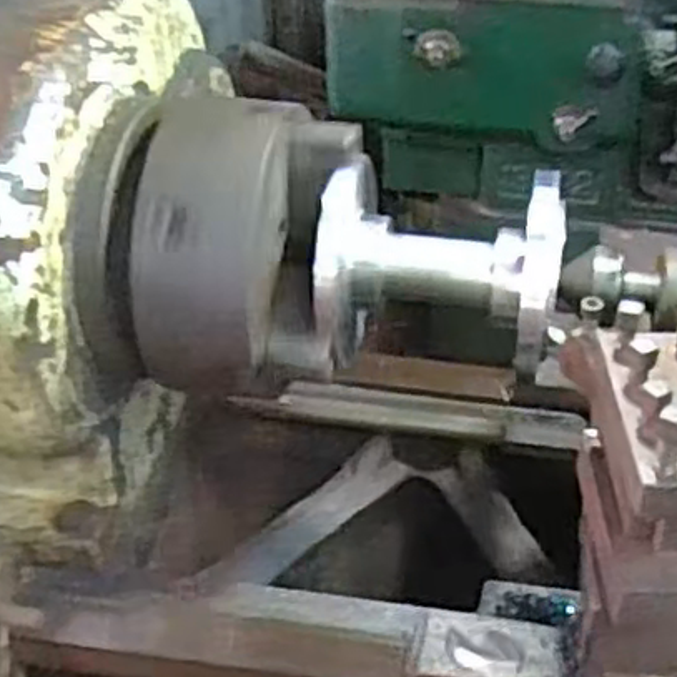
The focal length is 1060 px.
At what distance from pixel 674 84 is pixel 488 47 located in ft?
1.308

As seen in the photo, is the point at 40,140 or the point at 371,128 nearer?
the point at 40,140

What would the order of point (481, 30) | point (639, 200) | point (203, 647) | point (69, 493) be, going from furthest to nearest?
point (639, 200), point (481, 30), point (69, 493), point (203, 647)

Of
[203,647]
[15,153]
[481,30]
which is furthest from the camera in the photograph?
[481,30]

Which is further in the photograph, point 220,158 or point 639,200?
point 639,200

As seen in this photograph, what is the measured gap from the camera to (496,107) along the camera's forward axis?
2.112 m

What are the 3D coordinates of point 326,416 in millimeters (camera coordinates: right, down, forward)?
(-11, 79, 1069)

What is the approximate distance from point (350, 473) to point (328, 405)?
7.5 centimetres

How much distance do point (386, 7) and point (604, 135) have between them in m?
0.496

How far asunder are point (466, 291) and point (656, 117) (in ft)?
4.980

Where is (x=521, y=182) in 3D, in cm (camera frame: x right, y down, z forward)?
(38.2, -32.6, 220.7)

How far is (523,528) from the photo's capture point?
103.2 cm

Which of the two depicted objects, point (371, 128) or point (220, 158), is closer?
point (220, 158)

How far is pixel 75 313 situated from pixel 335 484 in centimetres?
39.5

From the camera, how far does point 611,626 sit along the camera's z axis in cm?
60.1

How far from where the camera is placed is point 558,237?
74.0 centimetres

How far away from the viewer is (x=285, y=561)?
3.300ft

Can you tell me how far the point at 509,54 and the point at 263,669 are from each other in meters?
1.530

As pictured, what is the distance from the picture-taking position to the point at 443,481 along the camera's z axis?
106.7 centimetres

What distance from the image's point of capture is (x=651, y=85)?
6.866 ft

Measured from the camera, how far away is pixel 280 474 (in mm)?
1353

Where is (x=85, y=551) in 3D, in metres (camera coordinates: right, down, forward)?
(-0.199, 0.169, 0.855)

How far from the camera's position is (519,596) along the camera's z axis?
835 millimetres
